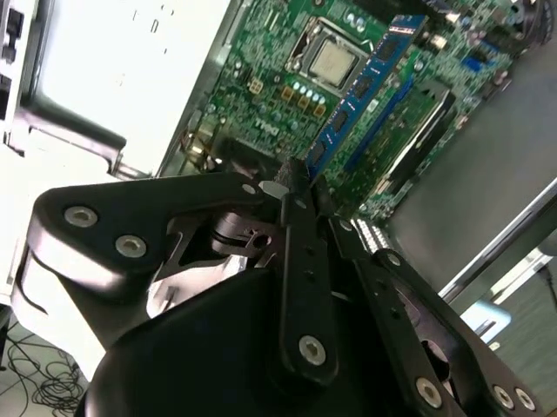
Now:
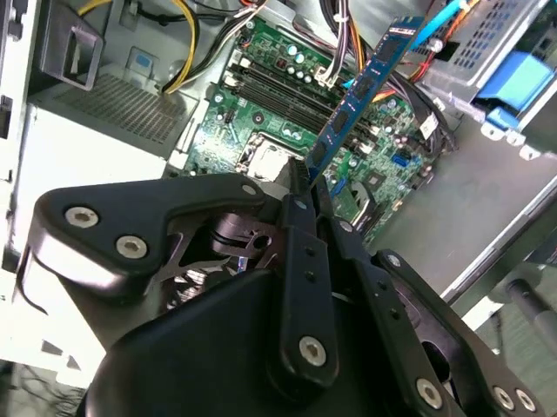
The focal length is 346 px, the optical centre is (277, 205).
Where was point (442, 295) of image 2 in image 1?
[550, 185]
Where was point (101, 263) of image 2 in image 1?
on the gripper
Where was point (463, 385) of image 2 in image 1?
on the gripper
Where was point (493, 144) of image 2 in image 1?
out of view
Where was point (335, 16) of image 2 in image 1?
out of view
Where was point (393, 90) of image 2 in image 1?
out of view
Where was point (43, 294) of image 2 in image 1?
on the gripper
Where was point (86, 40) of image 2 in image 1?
out of view
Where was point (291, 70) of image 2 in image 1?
out of view
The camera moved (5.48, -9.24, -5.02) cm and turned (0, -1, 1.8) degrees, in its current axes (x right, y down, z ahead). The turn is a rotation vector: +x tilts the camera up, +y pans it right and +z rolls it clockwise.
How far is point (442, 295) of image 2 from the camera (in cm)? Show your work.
Match in image 1: (550, 185)
Lens distortion: small
Corrected for the turn = (550, 185) rotated by (0, 1, -1.8) degrees = (559, 176)
Disparity in y = 176 − 295 = -119 px
Pixels from centre = 176 − 205 = -29 px
Depth = (focal length × move down − pixels from centre × move ahead) ÷ disparity = (346 × (-9.24) − (-29) × (-5.02)) ÷ (-119) = (-3197.04 − 145.58) ÷ (-119) = -3342.62 ÷ (-119) = 28.1 cm
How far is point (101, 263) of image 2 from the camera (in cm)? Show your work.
Match in image 1: it moves with the camera, so can't triangulate
Depth by eye ≈ 6.7 cm
